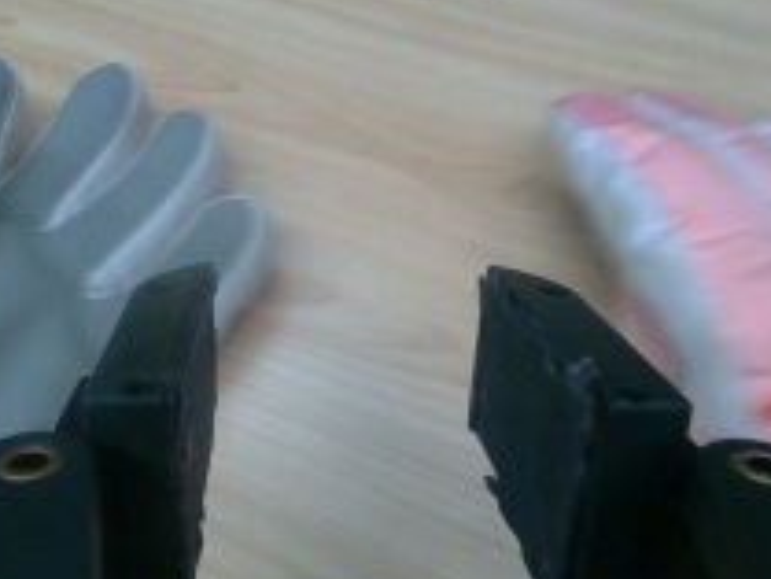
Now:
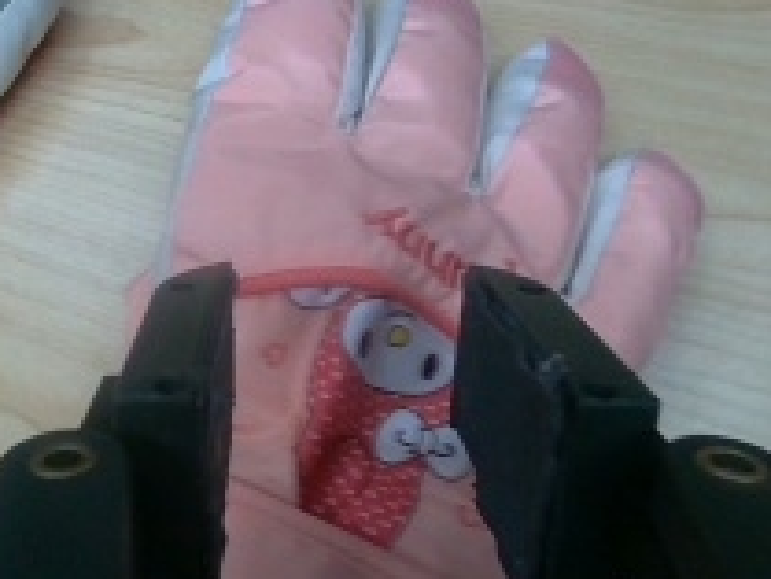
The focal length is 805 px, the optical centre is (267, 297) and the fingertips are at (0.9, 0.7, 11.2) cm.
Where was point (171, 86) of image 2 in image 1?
[363, 357]
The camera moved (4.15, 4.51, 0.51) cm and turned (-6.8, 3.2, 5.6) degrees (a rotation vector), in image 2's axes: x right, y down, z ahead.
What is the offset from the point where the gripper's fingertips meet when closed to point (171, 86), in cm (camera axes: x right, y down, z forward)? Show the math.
Match in image 1: (363, 357)
Lens distortion: small
With the camera's turn undone = (363, 357) rotated by (6.8, -3.2, -5.6) degrees = (318, 254)
Disparity in y = 254 - 86 = 168 px
Pixels from centre = 254 - 297 = -43 px
Depth = (focal length · move down - pixels from centre · move ahead) / disparity = (805 · 4.51 - (-43) · 0.51) / 168 = (3630.55 - (-21.93)) / 168 = 3652.48 / 168 = 21.7 cm
Right of the camera = (x - centre x) · depth / focal length = (171 - 267) · 21.7 / 805 = -2.6 cm
Down from the camera = (y - centre y) · depth / focal length = (86 - 297) · 21.7 / 805 = -5.7 cm
Offset = (right, down, depth) - fingertips = (-2.6, -5.7, 21.7) - (0.9, 0.7, 11.2) = (-3.5, -6.4, 10.5) cm
Between the fingers? no
